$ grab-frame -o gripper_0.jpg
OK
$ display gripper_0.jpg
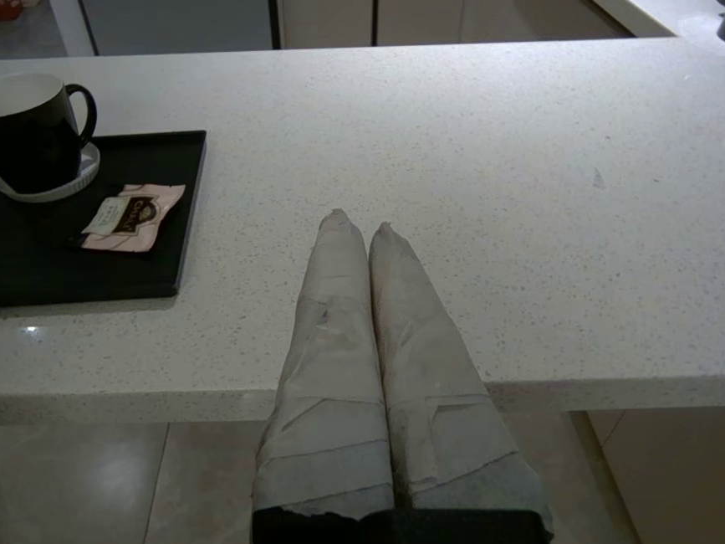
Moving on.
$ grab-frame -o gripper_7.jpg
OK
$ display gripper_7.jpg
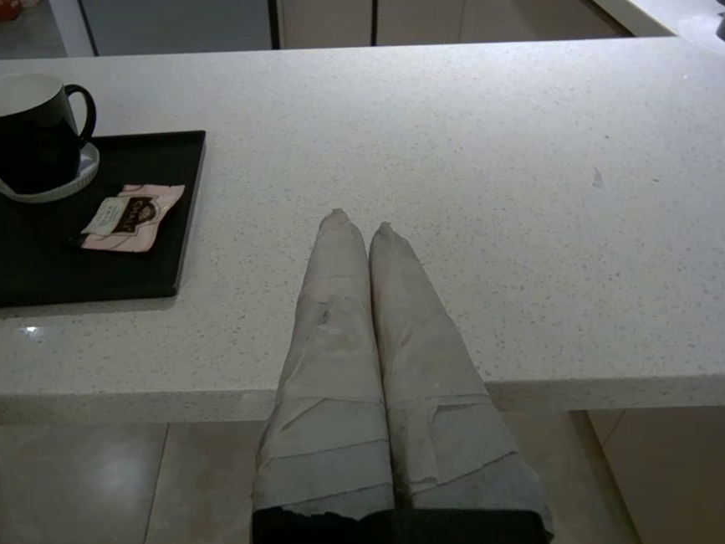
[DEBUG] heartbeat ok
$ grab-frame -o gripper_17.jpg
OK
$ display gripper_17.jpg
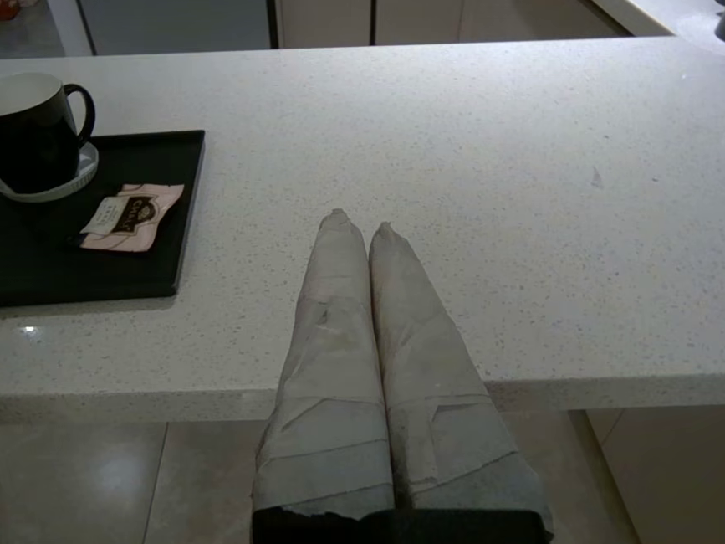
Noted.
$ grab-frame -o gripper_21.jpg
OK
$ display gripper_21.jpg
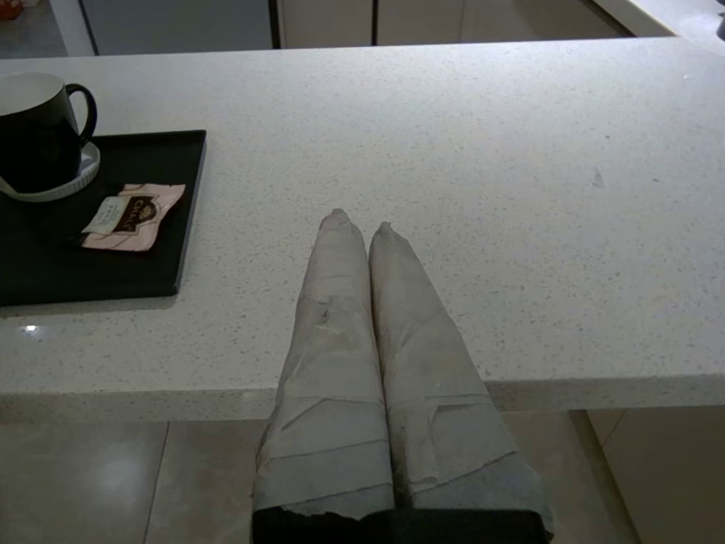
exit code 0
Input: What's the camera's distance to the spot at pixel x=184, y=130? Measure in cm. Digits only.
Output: 57.7
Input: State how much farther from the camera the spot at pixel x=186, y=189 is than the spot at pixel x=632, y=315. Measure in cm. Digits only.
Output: 9.4
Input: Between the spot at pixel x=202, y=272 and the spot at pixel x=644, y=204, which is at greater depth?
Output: spot at pixel x=644, y=204
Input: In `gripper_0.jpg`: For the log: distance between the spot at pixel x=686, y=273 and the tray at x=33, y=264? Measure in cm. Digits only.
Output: 53.6
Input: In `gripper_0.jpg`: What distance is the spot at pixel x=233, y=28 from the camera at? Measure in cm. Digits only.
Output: 170.8
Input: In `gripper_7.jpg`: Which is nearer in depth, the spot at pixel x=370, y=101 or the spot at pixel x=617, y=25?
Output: spot at pixel x=370, y=101
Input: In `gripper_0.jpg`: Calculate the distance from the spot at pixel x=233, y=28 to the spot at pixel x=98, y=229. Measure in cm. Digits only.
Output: 146.1
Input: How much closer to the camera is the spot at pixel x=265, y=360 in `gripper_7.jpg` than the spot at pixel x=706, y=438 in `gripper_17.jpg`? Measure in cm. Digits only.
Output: 48.5
